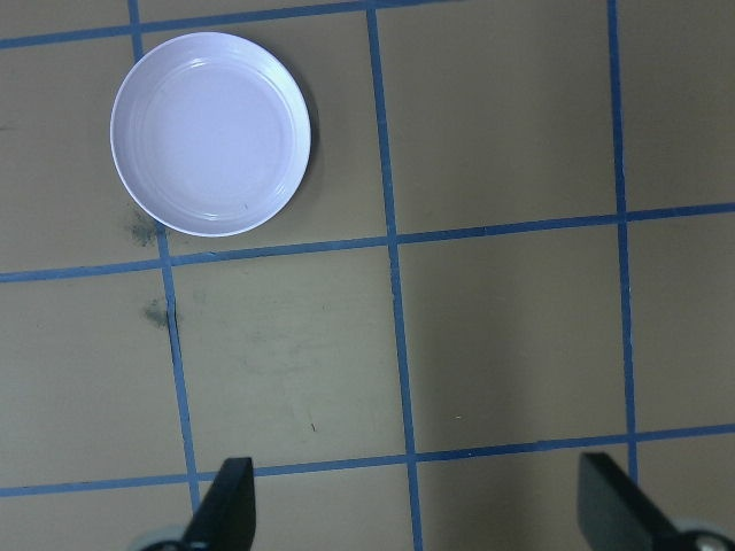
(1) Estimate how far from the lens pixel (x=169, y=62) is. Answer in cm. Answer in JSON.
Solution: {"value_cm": 52.8}
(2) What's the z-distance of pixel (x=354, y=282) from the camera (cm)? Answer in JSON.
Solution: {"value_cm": 56.2}
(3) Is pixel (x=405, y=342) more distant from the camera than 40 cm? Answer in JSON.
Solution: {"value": true}
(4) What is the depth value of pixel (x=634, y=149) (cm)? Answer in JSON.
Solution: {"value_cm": 54.8}
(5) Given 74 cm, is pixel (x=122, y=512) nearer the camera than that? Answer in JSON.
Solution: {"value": true}
